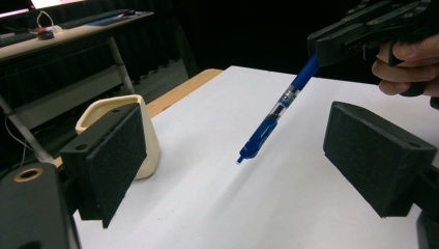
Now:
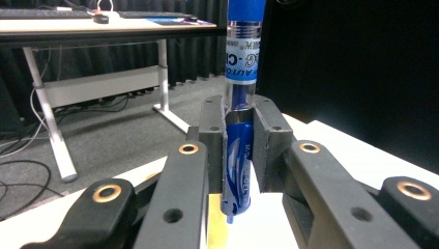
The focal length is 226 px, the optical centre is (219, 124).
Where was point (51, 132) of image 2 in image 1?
[36, 151]
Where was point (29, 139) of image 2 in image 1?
[18, 164]
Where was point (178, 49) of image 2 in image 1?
[130, 43]
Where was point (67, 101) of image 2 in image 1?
[41, 120]
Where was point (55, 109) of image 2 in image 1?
[33, 131]
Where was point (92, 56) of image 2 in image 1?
[50, 72]
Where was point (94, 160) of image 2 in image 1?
hidden
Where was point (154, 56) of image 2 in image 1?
[109, 56]
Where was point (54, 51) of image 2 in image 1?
[11, 77]
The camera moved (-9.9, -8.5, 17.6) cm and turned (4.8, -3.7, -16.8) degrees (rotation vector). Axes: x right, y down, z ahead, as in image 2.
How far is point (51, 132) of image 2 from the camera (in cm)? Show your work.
In image 1: (36, 151)
Lens distortion: small
Without the rotation = (36, 151) rotated by (-4.8, 3.7, 16.8) degrees = (56, 118)
Disparity in y = 118 − 132 = -14 px
Pixels from centre = 118 − 124 = -6 px
Depth = (focal length × move down − pixels from centre × move ahead) ÷ disparity = (226 × (-8.5) − (-6) × 17.6) ÷ (-14) = (-1921 − (-105.6)) ÷ (-14) = -1815.4 ÷ (-14) = 129.7 cm
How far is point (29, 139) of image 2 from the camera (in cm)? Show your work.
In image 1: (18, 164)
Lens distortion: small
Without the rotation = (18, 164) rotated by (-4.8, 3.7, 16.8) degrees = (36, 125)
Disparity in y = 125 − 139 = -14 px
Pixels from centre = 125 − 124 = 1 px
Depth = (focal length × move down − pixels from centre × move ahead) ÷ disparity = (226 × (-8.5) − 1 × 17.6) ÷ (-14) = (-1921 − 17.6) ÷ (-14) = -1938.6 ÷ (-14) = 138.5 cm
